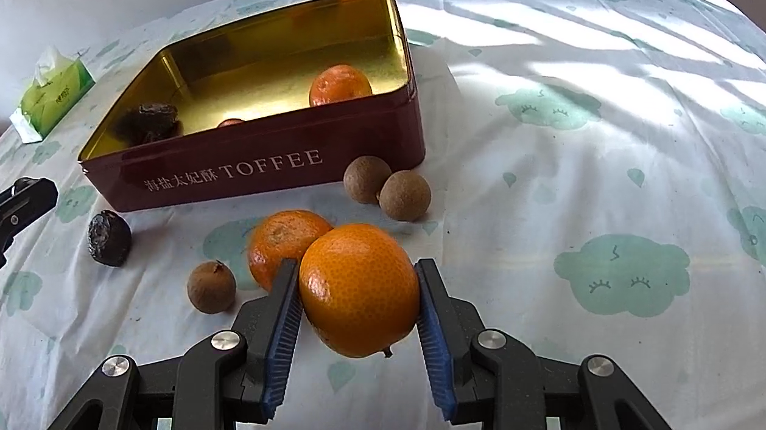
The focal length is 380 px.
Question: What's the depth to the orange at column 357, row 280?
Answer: 96 mm

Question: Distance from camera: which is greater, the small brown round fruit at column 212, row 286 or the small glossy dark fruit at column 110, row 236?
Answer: the small glossy dark fruit

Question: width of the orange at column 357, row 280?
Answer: 33 mm

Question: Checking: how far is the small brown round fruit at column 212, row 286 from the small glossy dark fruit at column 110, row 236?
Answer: 98 mm

